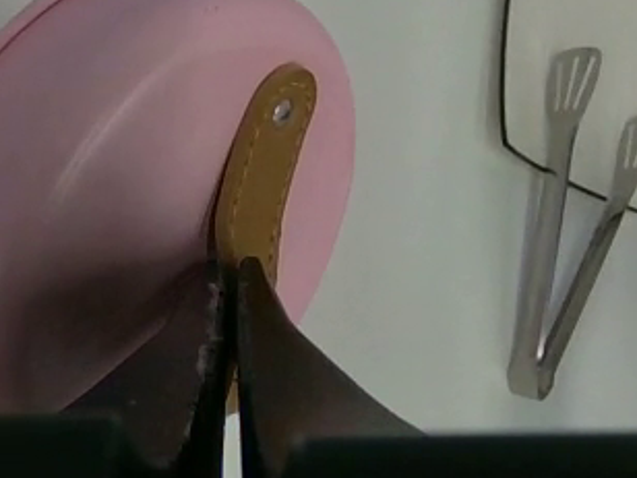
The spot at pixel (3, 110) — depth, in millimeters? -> Approximately 128 millimeters.
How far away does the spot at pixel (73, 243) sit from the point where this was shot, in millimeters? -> Somewhere near 128 millimeters.
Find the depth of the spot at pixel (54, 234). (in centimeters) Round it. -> Estimated at 12 centimeters.
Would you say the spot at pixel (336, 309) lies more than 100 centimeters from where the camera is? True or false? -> False
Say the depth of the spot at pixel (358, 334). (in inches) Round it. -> Estimated at 21 inches.
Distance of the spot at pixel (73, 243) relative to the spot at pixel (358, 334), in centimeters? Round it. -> Just about 42 centimeters.
